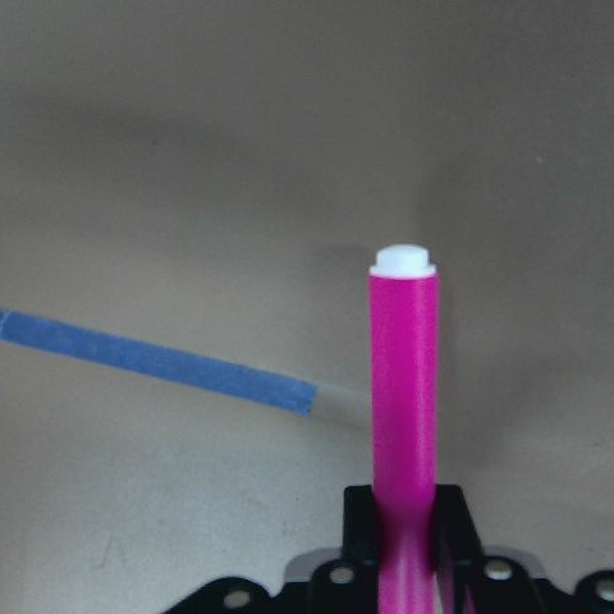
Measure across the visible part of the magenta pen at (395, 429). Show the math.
Real span: about 1.4 cm
Edge pixels: (374, 429), (434, 429)
Span in pixels = 434 - 374 = 60 px
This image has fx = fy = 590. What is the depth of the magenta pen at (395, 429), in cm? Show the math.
Depth = focal length * real span / span in pixels = 590 * 1.4 / 60 = 13.8 cm
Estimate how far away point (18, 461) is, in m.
0.189
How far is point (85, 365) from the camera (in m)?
0.175
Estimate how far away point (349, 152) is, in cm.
14.7
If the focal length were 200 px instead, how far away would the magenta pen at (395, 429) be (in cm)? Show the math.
Depth = focal length * real span / span in pixels = 200 * 1.4 / 60 = 4.7 cm
